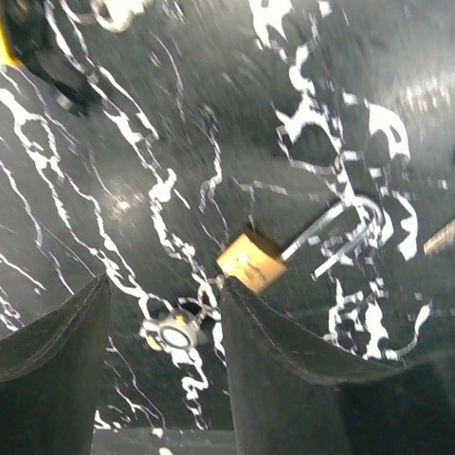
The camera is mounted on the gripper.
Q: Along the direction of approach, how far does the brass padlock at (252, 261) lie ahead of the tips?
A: 1.9 in
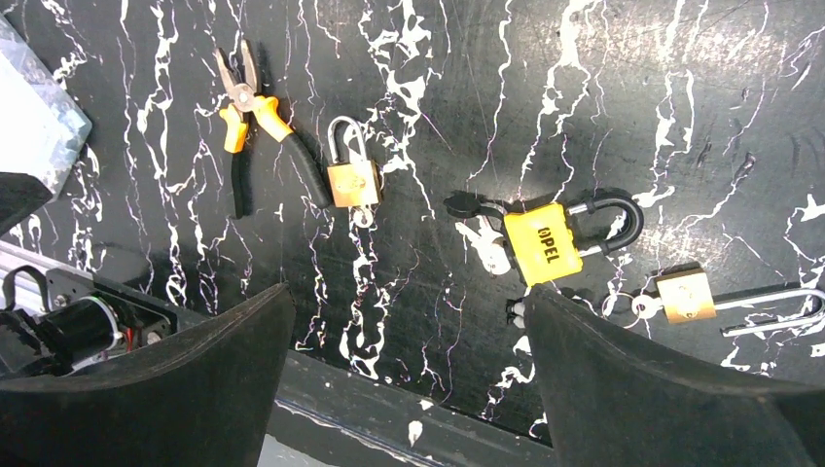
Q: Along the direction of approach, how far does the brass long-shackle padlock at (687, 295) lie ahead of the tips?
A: 1.9 in
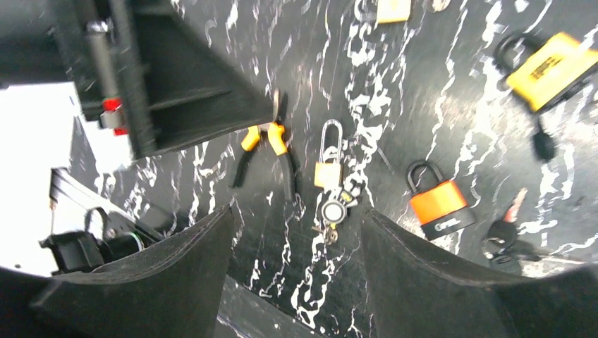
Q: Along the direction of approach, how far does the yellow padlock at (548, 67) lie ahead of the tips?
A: 4.7 in
